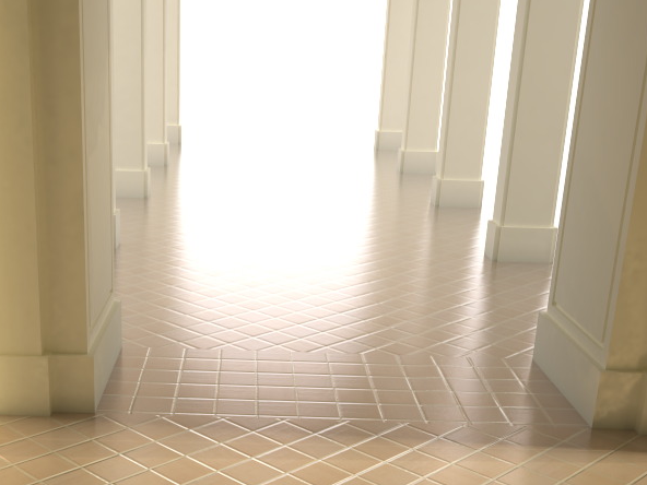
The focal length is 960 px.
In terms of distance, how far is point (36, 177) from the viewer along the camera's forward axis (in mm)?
6202

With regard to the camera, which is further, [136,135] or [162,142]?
[162,142]

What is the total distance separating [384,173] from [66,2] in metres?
13.6

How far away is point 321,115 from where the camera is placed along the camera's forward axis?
106 feet

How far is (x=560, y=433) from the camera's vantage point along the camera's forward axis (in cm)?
670

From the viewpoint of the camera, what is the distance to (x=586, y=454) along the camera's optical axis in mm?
6360

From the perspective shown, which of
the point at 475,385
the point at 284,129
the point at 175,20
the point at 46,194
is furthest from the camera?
the point at 284,129

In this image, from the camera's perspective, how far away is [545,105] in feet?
38.2

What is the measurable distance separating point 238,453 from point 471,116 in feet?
34.1

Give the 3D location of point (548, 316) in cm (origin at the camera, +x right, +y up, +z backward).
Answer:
(184, -62, -807)

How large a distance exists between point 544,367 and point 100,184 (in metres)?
3.85

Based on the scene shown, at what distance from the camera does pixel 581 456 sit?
634cm

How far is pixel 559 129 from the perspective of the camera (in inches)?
461

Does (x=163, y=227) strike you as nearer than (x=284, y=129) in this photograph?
Yes

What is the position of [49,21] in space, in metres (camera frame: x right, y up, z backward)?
(-1.71, 1.37, -6.04)

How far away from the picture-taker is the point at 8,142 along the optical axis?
6.07m

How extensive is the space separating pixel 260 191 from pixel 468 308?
7280 millimetres

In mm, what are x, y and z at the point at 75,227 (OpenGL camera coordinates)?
(-1648, 102, -6315)

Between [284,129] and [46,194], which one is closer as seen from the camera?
[46,194]

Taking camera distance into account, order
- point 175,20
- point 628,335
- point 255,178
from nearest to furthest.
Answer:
point 628,335 → point 255,178 → point 175,20

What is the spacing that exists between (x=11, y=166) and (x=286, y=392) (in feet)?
8.52

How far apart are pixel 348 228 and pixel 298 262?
230cm

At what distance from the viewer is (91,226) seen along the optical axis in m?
6.60
